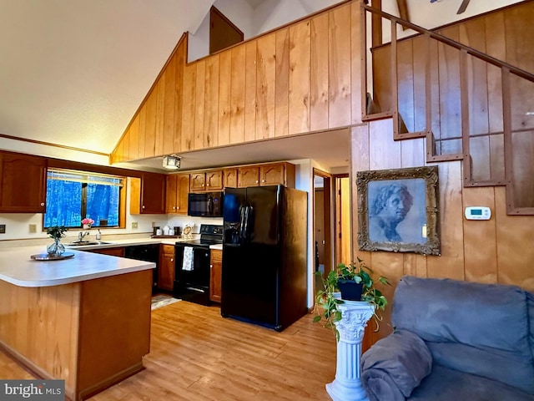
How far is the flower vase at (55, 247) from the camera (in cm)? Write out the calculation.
Edge pixels: (46, 248), (65, 248)
Real span ≈ 18.2 cm
Span in the image = 65 - 46 = 19 px
Focal length ≈ 270 px
Distance = focal length * real span / span in the image = 270 * 18.2 / 19 = 258.6 cm
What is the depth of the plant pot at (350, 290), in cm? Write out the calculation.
Edge pixels: (338, 287), (362, 287)
Real span ≈ 17.8 cm
Span in the image = 362 - 338 = 24 px
Distance = focal length * real span / span in the image = 270 * 17.8 / 24 = 200.2 cm
